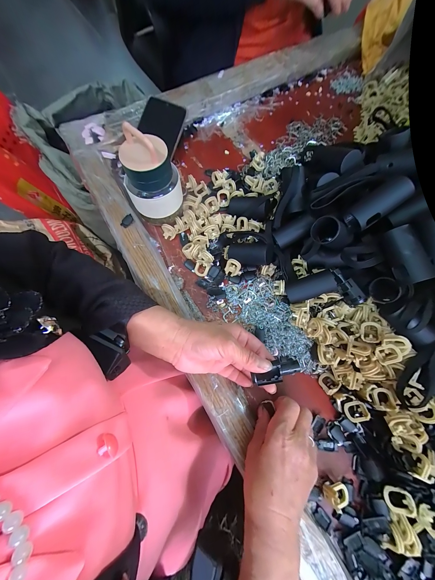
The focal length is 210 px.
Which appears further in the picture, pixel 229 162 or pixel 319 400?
pixel 229 162

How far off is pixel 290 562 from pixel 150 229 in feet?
1.337

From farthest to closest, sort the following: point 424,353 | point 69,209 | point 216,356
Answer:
1. point 69,209
2. point 424,353
3. point 216,356

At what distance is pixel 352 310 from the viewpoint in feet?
0.929

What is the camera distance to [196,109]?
398 millimetres

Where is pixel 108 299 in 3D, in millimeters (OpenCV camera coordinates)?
(-111, 10, 212)

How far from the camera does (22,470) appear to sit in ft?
0.348

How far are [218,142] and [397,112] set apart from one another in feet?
1.122

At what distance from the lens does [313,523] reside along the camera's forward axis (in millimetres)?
224

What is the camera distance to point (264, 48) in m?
0.498

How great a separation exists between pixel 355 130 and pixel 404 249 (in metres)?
0.356

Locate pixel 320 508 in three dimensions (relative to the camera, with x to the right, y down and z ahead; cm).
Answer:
(11.7, 24.8, 23.6)

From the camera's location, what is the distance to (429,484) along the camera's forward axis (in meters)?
0.220

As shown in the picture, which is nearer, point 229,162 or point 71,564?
point 71,564

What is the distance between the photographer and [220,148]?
404 mm

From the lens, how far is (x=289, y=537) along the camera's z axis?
17.2cm

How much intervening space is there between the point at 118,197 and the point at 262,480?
424mm

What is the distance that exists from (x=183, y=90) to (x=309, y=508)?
684mm

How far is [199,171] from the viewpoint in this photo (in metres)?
0.396

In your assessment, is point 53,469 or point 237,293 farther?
point 237,293

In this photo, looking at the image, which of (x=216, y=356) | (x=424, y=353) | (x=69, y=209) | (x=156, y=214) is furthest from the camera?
(x=69, y=209)

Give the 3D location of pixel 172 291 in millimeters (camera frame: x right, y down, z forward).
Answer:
(-66, 2, 303)

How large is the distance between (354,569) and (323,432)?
0.410ft
